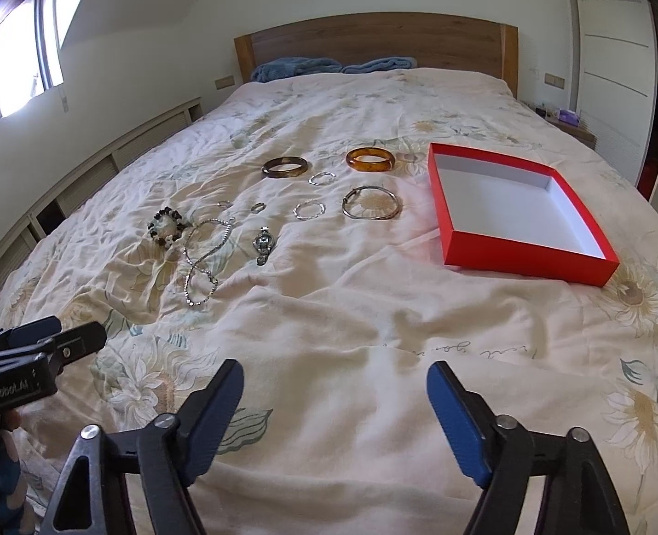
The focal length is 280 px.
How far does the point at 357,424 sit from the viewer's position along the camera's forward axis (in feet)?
0.499

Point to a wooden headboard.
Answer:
(375,39)

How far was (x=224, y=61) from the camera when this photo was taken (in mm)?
1618

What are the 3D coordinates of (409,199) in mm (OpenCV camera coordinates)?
(99, -85, 337)

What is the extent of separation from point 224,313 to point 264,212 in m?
0.164

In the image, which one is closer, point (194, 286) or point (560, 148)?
point (194, 286)

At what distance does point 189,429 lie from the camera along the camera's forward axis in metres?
0.063

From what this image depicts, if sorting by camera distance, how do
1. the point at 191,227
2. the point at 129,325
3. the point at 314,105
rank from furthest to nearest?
the point at 314,105, the point at 191,227, the point at 129,325

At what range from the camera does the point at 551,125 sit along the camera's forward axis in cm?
67.2

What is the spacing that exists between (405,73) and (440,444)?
4.829 ft

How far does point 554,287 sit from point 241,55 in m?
2.181

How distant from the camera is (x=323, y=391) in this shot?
17.2 cm

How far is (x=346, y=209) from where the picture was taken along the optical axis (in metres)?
0.337

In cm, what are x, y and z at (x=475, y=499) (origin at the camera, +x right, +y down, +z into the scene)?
(7.9, 12.2, 9.8)

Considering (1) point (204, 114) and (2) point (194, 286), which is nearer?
(2) point (194, 286)

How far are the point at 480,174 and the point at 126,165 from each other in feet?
6.011

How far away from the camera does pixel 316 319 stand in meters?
0.221

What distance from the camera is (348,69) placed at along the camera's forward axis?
1.267 metres
